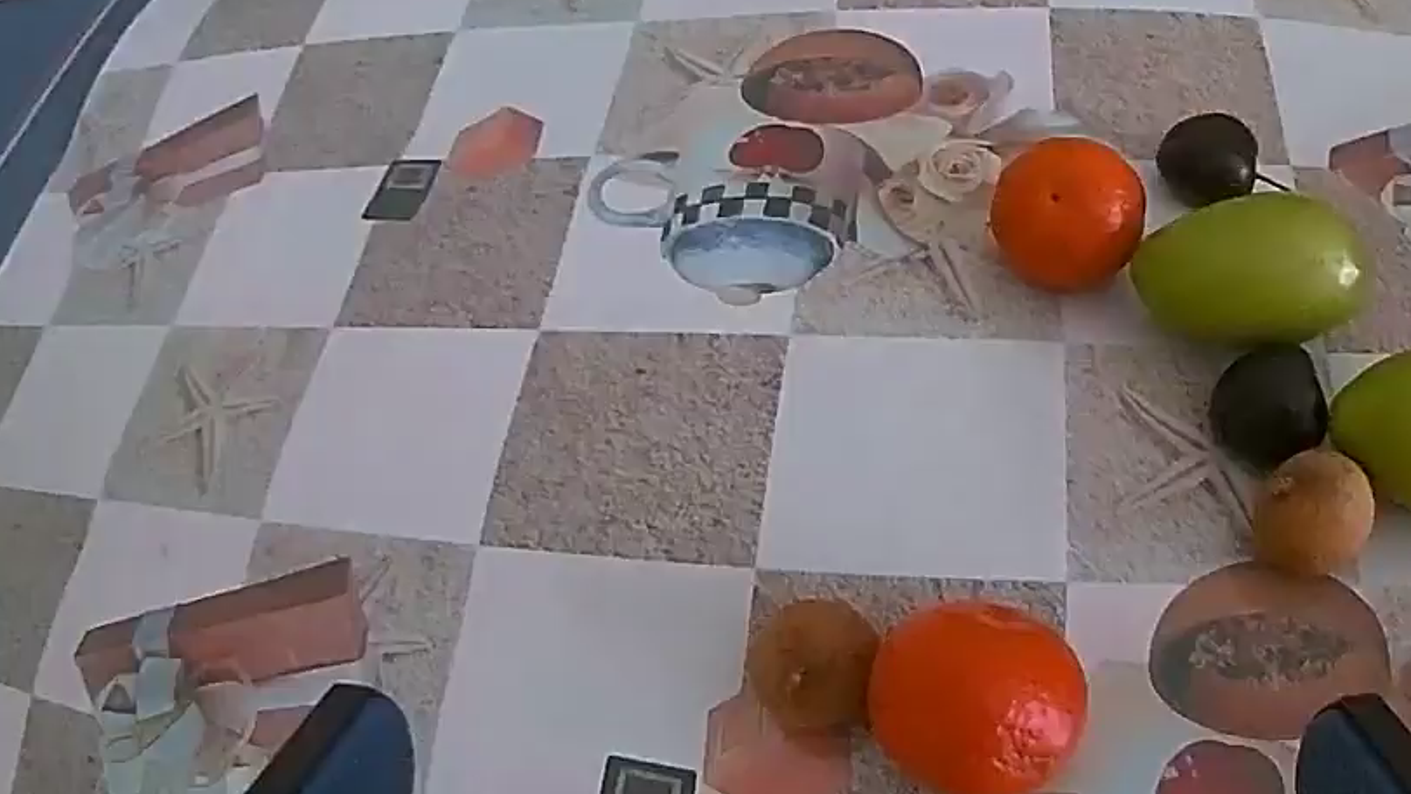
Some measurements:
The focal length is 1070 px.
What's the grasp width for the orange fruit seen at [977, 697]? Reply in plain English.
The breadth of the orange fruit seen at [977, 697] is about 3.9 centimetres.
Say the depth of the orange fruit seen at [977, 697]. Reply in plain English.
The orange fruit seen at [977, 697] appears at a camera distance of 17.5 centimetres.
